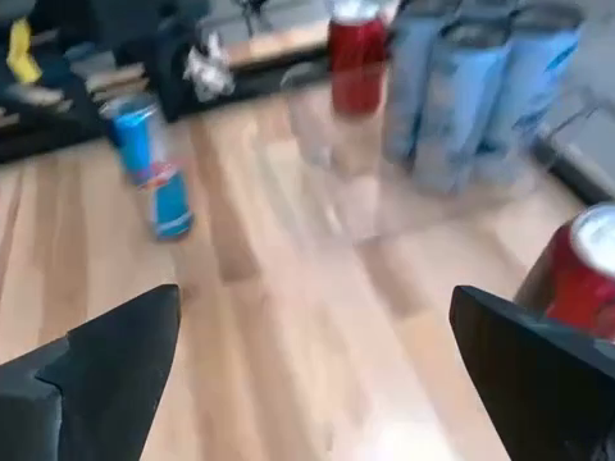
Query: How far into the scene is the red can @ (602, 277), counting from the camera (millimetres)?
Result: Around 243mm.
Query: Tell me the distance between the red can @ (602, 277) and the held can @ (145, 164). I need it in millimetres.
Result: Around 350mm.
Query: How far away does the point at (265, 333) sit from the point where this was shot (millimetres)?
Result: Around 359mm.
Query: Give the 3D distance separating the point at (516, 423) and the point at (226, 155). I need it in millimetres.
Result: Around 473mm.
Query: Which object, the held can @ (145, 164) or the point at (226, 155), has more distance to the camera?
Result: The point at (226, 155).
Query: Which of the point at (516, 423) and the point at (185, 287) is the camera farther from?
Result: The point at (185, 287).
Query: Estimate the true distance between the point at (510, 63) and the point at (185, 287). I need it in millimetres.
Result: Around 338mm.
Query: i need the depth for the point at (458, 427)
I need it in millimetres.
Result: Around 305mm.
